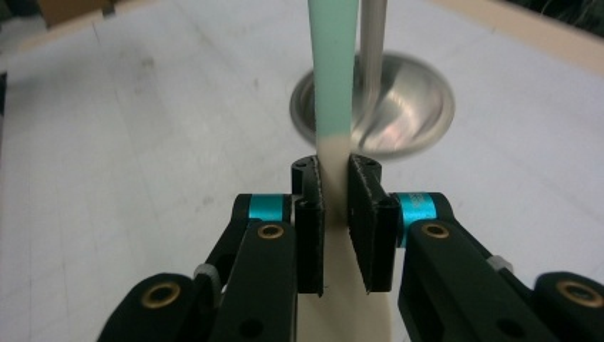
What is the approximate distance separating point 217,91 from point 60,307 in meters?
0.223

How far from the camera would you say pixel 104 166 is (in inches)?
10.97

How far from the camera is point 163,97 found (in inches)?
13.04

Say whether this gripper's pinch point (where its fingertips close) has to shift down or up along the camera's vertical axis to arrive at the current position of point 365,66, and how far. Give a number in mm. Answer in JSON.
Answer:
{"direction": "up", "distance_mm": 94}

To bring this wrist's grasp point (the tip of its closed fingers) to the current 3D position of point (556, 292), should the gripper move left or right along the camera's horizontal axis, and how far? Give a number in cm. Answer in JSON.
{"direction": "right", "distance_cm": 3.3}

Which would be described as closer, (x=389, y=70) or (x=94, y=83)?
(x=389, y=70)

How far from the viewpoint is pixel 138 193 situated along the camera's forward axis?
0.835 ft

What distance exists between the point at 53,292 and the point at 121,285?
49 mm

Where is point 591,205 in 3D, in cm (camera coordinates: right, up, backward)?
(19.0, -2.3, -20.1)

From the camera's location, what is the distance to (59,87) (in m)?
0.370

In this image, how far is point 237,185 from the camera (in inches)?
9.69

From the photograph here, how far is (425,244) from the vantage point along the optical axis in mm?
63

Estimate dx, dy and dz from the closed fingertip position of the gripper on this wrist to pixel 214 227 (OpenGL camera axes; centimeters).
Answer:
(-7.2, -3.5, -11.3)

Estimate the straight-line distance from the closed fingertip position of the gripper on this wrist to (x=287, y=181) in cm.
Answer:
13.2

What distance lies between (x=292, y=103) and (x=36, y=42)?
434mm

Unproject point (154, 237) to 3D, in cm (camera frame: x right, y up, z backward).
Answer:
(-10.8, -4.9, -22.7)

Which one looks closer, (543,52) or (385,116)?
(385,116)

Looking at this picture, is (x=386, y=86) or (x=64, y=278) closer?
(x=64, y=278)

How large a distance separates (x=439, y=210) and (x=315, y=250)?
3.2 cm

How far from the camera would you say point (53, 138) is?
1.021ft

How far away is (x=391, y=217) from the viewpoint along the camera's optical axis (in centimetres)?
7.3

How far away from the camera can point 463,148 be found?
24.2 centimetres

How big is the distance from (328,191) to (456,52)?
11.50 inches

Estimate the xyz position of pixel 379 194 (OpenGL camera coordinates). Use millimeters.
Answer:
(20, -6, -78)

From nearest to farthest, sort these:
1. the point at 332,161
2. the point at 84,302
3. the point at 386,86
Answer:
1. the point at 332,161
2. the point at 84,302
3. the point at 386,86

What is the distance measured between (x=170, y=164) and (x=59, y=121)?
16.2cm

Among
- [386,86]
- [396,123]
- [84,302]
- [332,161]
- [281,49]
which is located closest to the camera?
[332,161]
